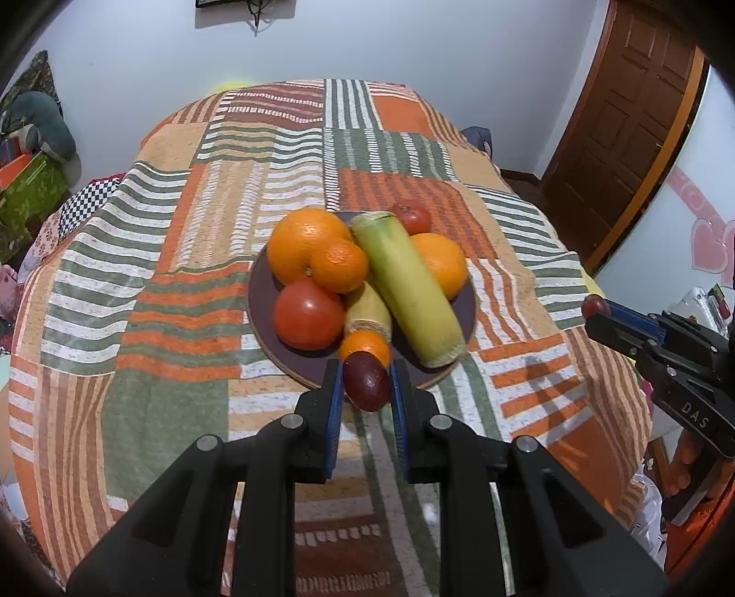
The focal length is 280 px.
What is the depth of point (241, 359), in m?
0.189
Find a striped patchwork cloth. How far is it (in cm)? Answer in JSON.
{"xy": [136, 351], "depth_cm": 16.5}
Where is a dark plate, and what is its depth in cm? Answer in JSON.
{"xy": [302, 365], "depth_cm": 18.4}
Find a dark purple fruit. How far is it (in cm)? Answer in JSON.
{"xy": [366, 378], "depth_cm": 11.0}
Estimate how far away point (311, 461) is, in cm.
6.3
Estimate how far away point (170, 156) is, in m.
0.307
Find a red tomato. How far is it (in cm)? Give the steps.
Location: (307, 313)
Edge pixels: (277, 299), (339, 335)
Apparent span = √((339 − 277)² + (335 − 299)²) = 72 px
Real span ≈ 4.8 cm
Distance from the camera = focal length × real span / apparent span = 280 × 4.8 / 72 = 18.7 cm
